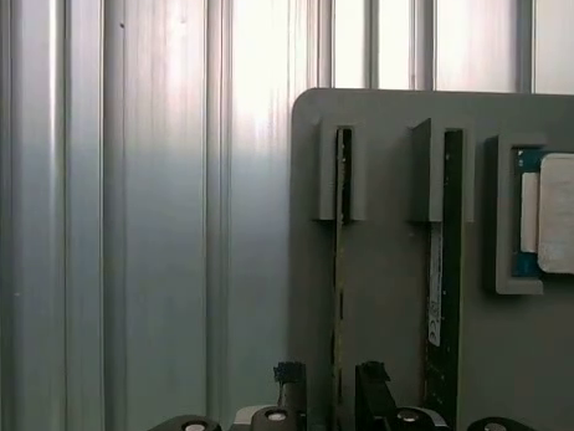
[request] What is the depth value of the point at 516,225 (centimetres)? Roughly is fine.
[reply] 17 centimetres.
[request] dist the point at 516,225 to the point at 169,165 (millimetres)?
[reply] 130 millimetres.
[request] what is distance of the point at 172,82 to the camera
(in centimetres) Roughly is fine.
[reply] 19 centimetres.
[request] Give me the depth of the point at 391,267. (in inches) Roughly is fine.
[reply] 7 inches.
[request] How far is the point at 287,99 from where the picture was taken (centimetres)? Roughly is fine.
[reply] 19 centimetres.
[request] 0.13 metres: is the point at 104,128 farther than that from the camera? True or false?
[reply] True.
